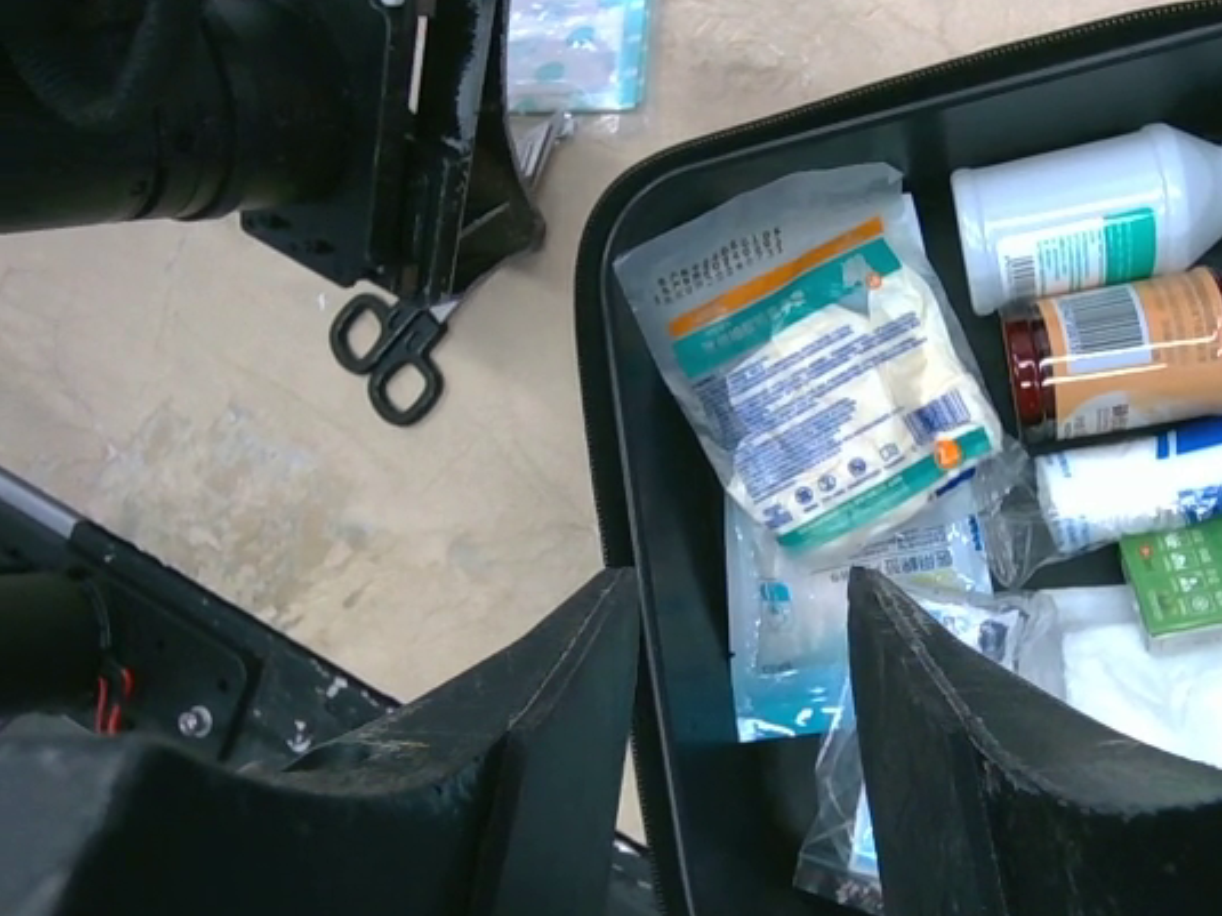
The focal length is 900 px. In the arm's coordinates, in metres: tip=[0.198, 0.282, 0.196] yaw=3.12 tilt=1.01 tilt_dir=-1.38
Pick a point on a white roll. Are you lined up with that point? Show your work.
White roll: at (1202, 469)
Going straight down, the gripper lands at: (899, 579)
Gap right in the image ≈ 0.093 m
Gap up in the image ≈ 0.033 m
Image right, in the arm's axes = (cos(yaw), sin(yaw)) = (cos(3.12), sin(3.12)) = (-1.000, 0.022)
Image up, in the arm's axes = (-sin(yaw), cos(yaw)) = (-0.022, -1.000)
Move = gap right × image right + gap up × image up = 0.093 × (-1.000, 0.022) + 0.033 × (-0.022, -1.000) = (-0.094, -0.031) m
Target = tip + move = (0.198, 0.282) + (-0.094, -0.031) = (0.104, 0.251) m
Distance to move = √((-0.094)² + (-0.031)²) = 0.099 m
Lined up (within 0.02 m)? 0.099 ≥ 0.02, so no
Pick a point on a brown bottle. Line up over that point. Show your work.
Brown bottle: at (1152, 352)
Going straight down, the gripper lands at: (899, 579)
Gap right in the image ≈ 0.080 m
Gap up in the image ≈ 0.065 m
Image right, in the arm's axes = (cos(yaw), sin(yaw)) = (cos(3.12), sin(3.12)) = (-1.000, 0.022)
Image up, in the arm's axes = (-sin(yaw), cos(yaw)) = (-0.022, -1.000)
Move = gap right × image right + gap up × image up = 0.080 × (-1.000, 0.022) + 0.065 × (-0.022, -1.000) = (-0.081, -0.063) m
Target = tip + move = (0.198, 0.282) + (-0.081, -0.063) = (0.117, 0.219) m
Distance to move = √((-0.081)² + (-0.063)²) = 0.103 m
Lined up before moving (within 0.02 m)? 0.103 ≥ 0.02, so no
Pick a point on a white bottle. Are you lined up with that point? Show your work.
White bottle: at (1131, 206)
Going straight down, the gripper lands at: (899, 579)
Gap right in the image ≈ 0.076 m
Gap up in the image ≈ 0.107 m
Image right, in the arm's axes = (cos(yaw), sin(yaw)) = (cos(3.12), sin(3.12)) = (-1.000, 0.022)
Image up, in the arm's axes = (-sin(yaw), cos(yaw)) = (-0.022, -1.000)
Move = gap right × image right + gap up × image up = 0.076 × (-1.000, 0.022) + 0.107 × (-0.022, -1.000) = (-0.078, -0.105) m
Target = tip + move = (0.198, 0.282) + (-0.078, -0.105) = (0.120, 0.177) m
Distance to move = √((-0.078)² + (-0.105)²) = 0.131 m
Lined up (within 0.02 m)? 0.131 ≥ 0.02, so no
